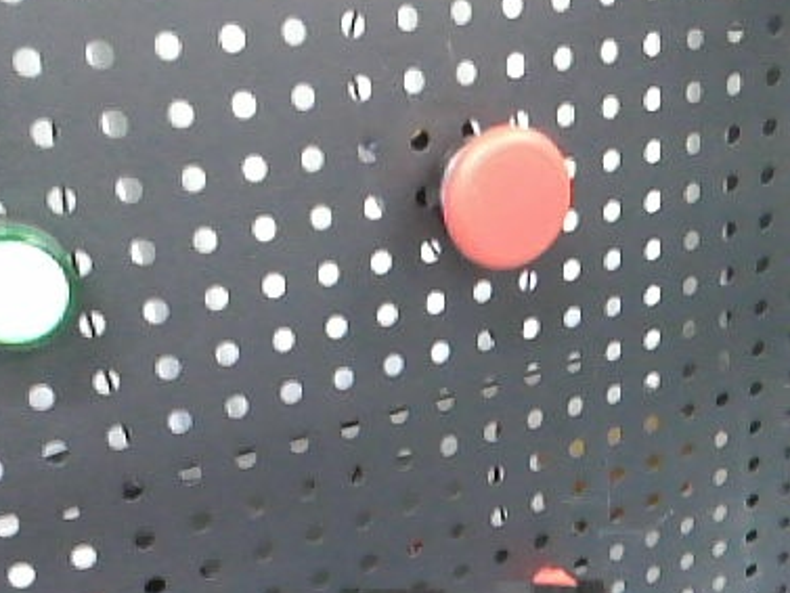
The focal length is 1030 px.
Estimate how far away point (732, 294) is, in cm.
35.6
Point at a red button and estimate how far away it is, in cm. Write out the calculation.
Pixel: (506, 181)
Edge pixels: (507, 126), (507, 269)
Size in pixels = 269 - 126 = 143 px
Real size ≈ 3.8 cm
Distance from the camera = focal length * real size / size in pixels = 1030 * 3.8 / 143 = 27.4 cm
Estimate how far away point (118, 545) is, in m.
0.285
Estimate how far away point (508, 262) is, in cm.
28.3
